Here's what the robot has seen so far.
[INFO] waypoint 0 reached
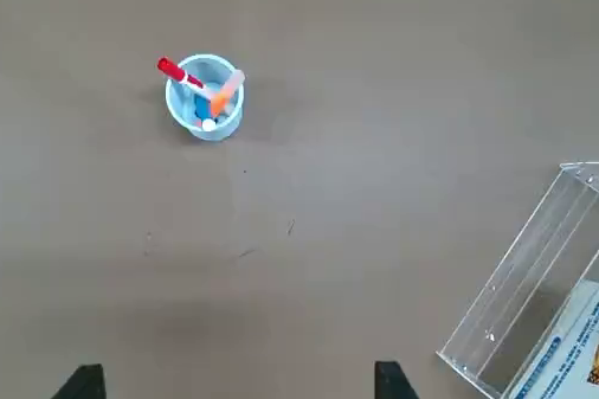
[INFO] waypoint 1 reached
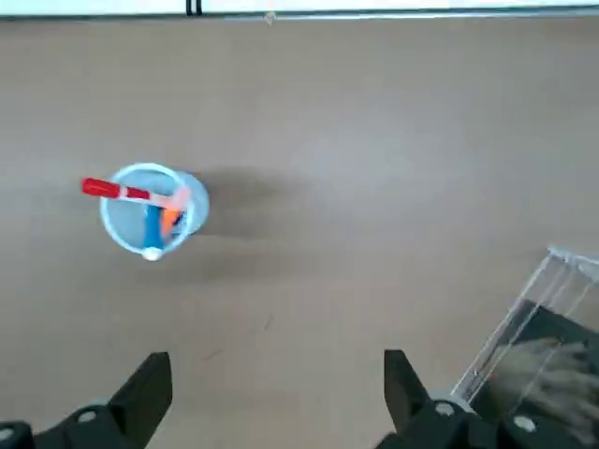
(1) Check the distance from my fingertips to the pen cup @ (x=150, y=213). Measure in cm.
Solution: 28.2
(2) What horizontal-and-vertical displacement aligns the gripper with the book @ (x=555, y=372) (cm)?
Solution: right 29.3 and down 13.8
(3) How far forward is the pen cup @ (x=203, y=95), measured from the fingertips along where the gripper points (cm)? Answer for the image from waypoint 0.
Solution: 41.7
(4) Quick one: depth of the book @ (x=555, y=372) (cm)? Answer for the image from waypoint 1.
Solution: 40.3
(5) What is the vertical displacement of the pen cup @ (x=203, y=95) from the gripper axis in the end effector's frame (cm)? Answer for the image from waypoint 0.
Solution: up 13.9
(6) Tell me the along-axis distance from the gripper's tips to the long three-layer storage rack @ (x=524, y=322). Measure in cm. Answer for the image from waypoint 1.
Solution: 30.0
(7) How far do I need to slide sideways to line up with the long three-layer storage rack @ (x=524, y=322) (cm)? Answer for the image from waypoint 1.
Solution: right 29.7
